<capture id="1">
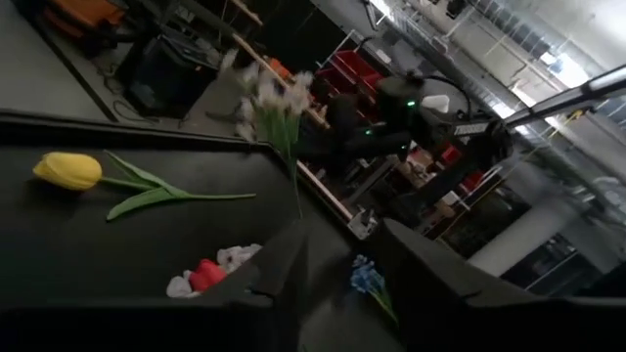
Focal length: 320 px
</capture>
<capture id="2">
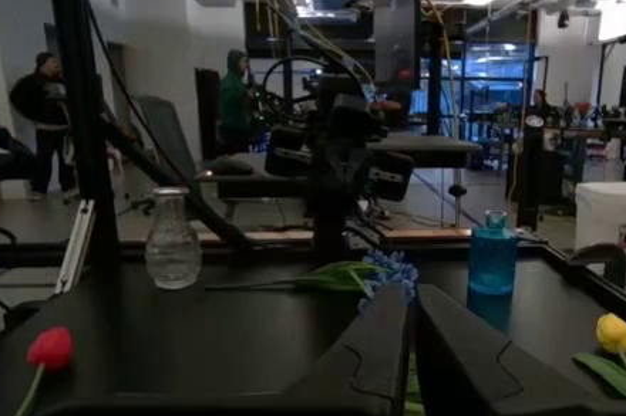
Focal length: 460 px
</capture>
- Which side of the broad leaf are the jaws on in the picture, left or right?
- left
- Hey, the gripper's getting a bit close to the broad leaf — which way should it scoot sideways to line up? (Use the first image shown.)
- left
